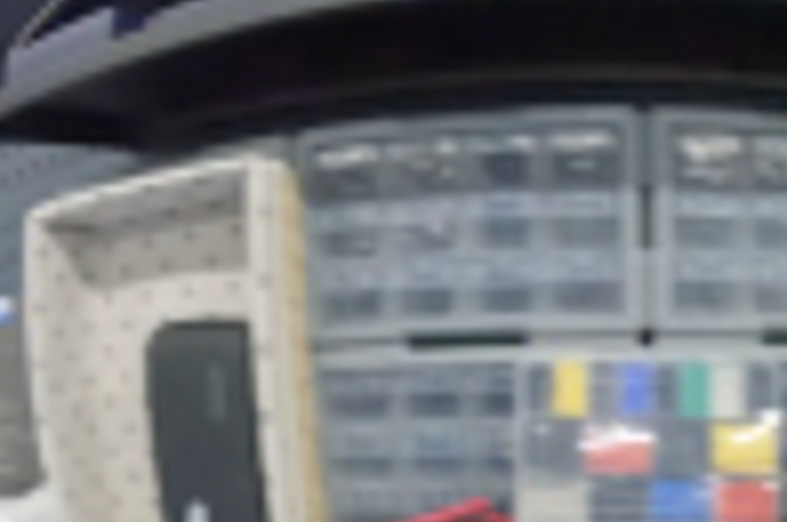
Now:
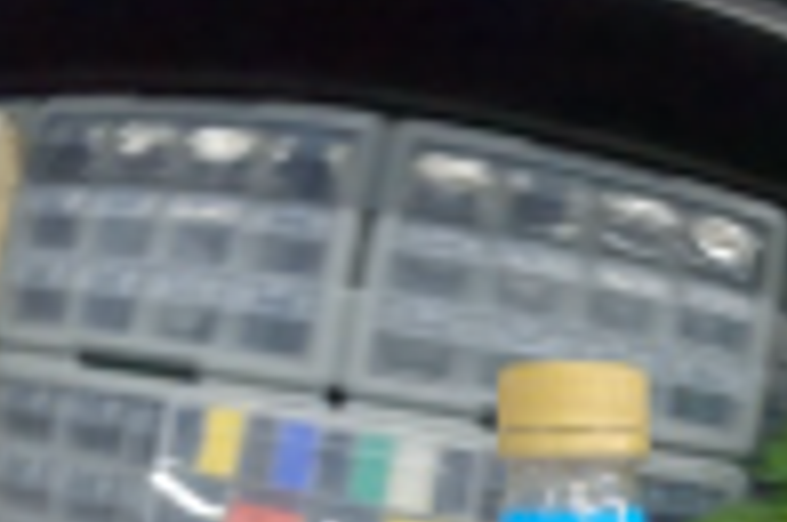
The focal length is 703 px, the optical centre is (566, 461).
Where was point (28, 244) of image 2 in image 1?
[325, 258]
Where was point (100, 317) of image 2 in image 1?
[419, 307]
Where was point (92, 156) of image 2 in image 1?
[373, 176]
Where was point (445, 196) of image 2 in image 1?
[704, 166]
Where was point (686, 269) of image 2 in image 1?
out of view
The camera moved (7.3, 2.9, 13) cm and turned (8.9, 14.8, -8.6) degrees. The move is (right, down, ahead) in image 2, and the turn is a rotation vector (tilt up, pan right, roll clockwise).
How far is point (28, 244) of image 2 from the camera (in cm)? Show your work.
Same point in image 1: (325, 258)
Lens distortion: too large to triangulate
Estimated depth ≈ 36.5 cm
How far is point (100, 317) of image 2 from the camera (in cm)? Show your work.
Same point in image 1: (419, 307)
Lens distortion: too large to triangulate
Estimated depth ≈ 38.8 cm
